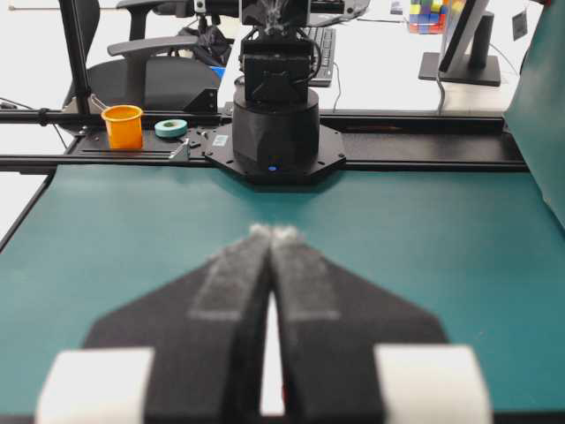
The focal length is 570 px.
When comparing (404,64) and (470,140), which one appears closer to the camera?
(470,140)

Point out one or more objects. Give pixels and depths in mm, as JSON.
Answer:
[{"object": "orange cup", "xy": [123, 124], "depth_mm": 855}]

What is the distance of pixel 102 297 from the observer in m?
0.584

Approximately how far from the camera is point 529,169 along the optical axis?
80.1cm

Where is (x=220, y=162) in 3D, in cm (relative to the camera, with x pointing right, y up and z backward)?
(-8.2, 8.0, -80.3)

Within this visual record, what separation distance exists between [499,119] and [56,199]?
0.707 metres

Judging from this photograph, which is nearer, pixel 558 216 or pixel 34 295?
pixel 34 295

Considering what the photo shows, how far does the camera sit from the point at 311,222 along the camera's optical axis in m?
0.712

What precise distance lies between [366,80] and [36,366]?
94.0 centimetres

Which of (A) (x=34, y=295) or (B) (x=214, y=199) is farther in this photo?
(B) (x=214, y=199)

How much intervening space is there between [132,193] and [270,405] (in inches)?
15.80

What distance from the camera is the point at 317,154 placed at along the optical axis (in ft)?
2.678

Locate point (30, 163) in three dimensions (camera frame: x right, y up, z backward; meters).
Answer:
(-0.358, 0.081, -0.825)

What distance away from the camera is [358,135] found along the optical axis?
938 millimetres

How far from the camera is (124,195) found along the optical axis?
0.761 m

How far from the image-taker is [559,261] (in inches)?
25.53

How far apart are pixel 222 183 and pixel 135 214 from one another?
0.133 meters

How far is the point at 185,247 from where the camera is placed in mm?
661
